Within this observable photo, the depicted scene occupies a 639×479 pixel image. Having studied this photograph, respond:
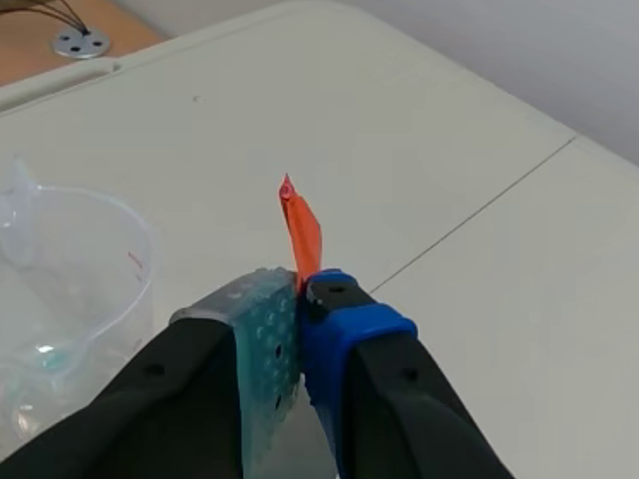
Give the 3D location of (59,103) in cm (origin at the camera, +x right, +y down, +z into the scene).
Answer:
(-17.0, -8.9, 45.6)

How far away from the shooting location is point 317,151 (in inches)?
17.95

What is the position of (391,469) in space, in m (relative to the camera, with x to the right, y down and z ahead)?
(0.009, 0.028, 0.081)

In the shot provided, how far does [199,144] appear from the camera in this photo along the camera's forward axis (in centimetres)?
44.7

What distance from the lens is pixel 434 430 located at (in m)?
0.077

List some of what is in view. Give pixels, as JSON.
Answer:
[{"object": "orange handle", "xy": [302, 233]}]

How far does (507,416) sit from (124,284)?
19.2 cm

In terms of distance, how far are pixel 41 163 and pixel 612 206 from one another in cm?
36.9

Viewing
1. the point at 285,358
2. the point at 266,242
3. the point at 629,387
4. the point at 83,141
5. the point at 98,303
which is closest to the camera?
the point at 285,358

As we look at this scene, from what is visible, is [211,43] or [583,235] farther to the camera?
[211,43]

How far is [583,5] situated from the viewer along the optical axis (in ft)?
1.739

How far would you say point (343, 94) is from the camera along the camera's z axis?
507 millimetres

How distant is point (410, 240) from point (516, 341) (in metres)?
0.089

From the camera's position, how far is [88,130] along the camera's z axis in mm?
442

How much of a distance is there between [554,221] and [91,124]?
306 millimetres

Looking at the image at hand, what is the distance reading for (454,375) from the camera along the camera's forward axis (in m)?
0.339

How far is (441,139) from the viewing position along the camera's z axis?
0.481 m

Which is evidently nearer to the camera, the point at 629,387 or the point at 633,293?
the point at 629,387
